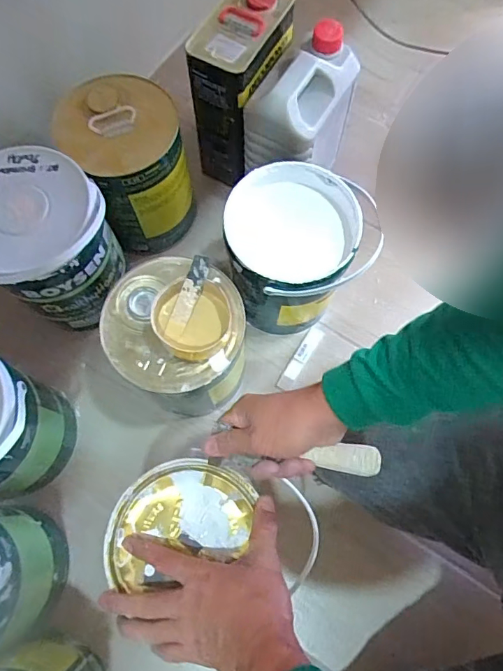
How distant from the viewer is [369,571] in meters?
0.631

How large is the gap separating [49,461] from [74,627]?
21.7cm

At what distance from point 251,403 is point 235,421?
1.10 inches

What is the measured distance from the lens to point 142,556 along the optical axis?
0.446 m

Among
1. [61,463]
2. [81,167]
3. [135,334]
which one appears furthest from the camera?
[61,463]

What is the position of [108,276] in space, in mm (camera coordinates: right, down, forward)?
(-204, -84, 665)

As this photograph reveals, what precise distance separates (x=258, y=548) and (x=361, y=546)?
0.889 ft

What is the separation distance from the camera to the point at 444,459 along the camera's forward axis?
0.465 metres

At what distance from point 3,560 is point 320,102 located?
2.157 feet

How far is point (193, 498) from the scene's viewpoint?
0.470 metres

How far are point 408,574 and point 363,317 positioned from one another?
37.2 centimetres

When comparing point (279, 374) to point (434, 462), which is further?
point (279, 374)

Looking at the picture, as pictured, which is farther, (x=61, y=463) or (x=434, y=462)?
(x=61, y=463)

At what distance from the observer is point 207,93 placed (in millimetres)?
641

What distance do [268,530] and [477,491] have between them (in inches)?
7.89

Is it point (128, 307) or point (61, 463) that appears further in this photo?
point (61, 463)

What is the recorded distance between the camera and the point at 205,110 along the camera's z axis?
2.206ft

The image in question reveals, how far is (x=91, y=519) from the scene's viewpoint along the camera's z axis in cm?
64.8

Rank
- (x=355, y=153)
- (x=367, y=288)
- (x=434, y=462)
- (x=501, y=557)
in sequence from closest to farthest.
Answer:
1. (x=501, y=557)
2. (x=434, y=462)
3. (x=367, y=288)
4. (x=355, y=153)

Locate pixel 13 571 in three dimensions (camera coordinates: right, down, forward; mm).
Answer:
(-247, 245, 485)

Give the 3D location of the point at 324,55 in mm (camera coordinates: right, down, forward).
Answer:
(98, -374, 624)

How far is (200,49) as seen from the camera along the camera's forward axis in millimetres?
605

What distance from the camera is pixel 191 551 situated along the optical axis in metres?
0.457
